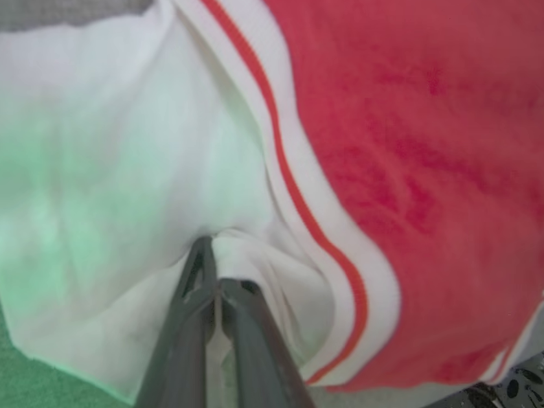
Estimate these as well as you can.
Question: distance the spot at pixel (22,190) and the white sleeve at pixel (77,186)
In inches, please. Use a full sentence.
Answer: The white sleeve at pixel (77,186) lies at a distance from the spot at pixel (22,190) of about 0.5 inches.

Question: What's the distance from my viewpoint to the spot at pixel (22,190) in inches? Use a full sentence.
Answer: The distance between the camera and the spot at pixel (22,190) comes out to 2.9 inches.

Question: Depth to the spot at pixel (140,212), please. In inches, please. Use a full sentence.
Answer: Looking through the camera, the spot at pixel (140,212) is about 3.6 inches away.

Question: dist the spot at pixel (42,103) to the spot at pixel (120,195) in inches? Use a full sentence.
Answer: Taking depth into account, the spot at pixel (42,103) and the spot at pixel (120,195) are 1.2 inches apart.

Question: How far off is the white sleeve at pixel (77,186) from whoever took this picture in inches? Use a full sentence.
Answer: In camera coordinates, the white sleeve at pixel (77,186) has a depth of 3.2 inches.

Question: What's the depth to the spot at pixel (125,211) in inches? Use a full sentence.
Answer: Measured from the camera, the spot at pixel (125,211) is 3.5 inches away.

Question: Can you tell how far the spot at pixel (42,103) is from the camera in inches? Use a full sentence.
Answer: Seen from the camera, the spot at pixel (42,103) lies at a depth of 2.8 inches.

